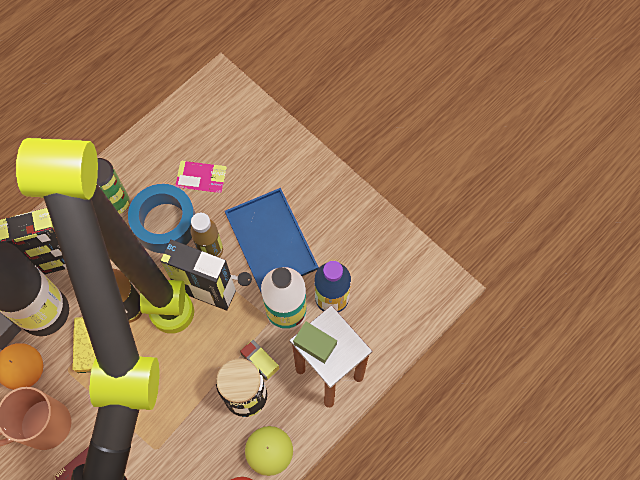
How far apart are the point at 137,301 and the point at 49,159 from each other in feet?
2.09

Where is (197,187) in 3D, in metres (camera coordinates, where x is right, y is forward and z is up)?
(-0.223, 1.540, 0.096)

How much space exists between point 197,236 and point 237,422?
12.34 inches

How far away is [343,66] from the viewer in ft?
8.65

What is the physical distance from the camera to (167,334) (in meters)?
1.45

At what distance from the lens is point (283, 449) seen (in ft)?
4.32

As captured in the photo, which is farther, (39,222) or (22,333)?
(22,333)

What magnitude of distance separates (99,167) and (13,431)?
1.460ft

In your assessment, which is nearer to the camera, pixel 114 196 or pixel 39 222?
pixel 39 222

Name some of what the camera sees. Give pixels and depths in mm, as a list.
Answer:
- card (200, 176): 1548 mm
- jar (241, 387): 1274 mm

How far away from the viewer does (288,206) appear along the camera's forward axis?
59.66 inches

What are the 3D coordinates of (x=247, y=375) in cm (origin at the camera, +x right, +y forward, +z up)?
(-11.0, 128.0, -20.5)

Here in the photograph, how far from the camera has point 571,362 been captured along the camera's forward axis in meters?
2.31

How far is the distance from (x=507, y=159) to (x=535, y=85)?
0.27 metres

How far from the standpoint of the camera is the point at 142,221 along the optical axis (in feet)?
4.93

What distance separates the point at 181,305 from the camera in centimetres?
136.6

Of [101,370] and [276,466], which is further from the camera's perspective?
[276,466]

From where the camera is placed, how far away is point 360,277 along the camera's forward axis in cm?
148.1
